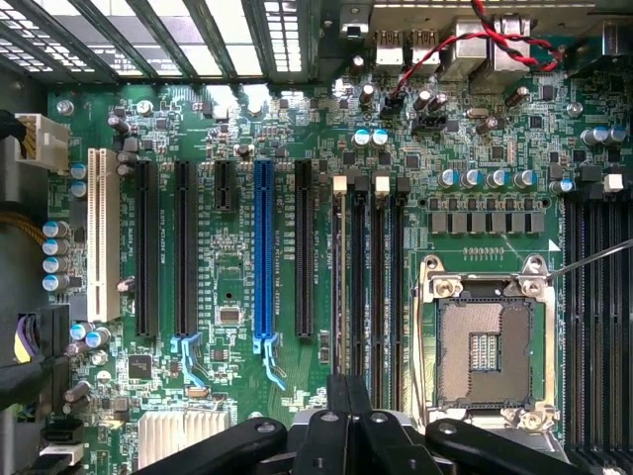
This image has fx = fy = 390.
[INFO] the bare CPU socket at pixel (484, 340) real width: 4.8 centimetres.
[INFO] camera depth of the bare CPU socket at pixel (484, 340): 20.5 centimetres.
